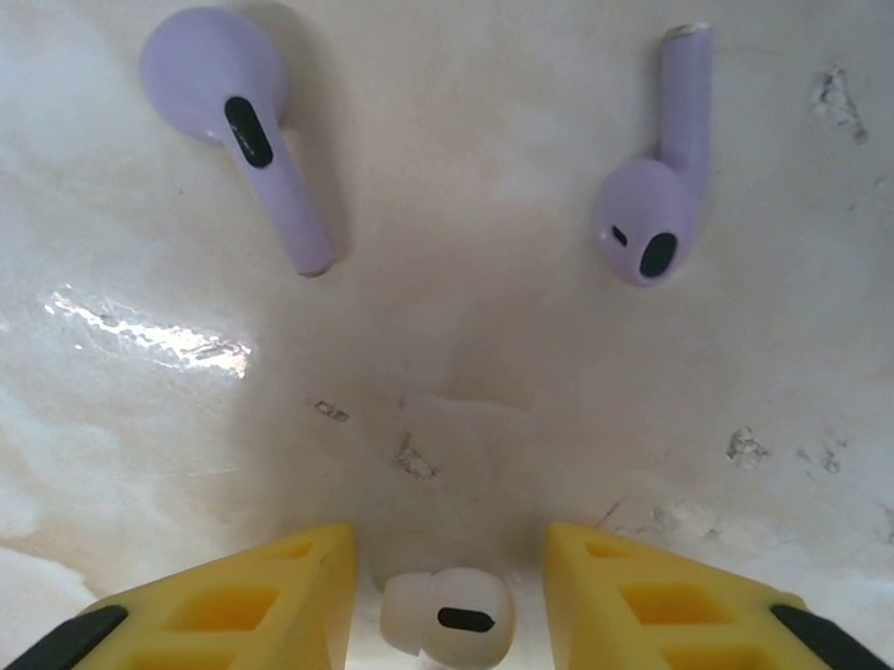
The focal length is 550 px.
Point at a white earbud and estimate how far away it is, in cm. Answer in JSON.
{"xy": [450, 614], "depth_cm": 8.3}
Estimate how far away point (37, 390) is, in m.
0.082
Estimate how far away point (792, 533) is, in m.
0.097
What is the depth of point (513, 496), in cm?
9.1
